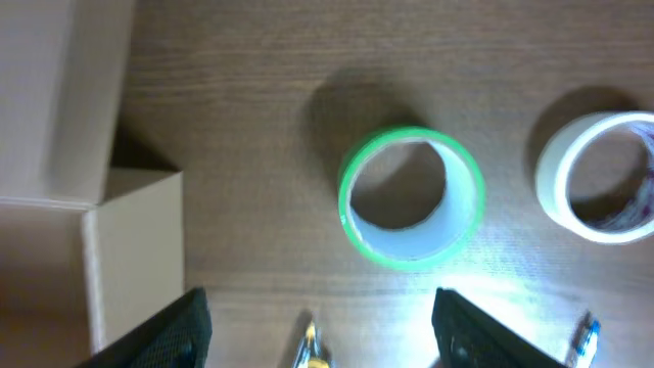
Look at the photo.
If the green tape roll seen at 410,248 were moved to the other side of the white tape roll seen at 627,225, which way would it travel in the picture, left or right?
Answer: right
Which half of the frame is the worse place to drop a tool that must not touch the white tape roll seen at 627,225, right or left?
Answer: right
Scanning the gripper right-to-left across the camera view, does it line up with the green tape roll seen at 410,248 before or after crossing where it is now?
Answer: before
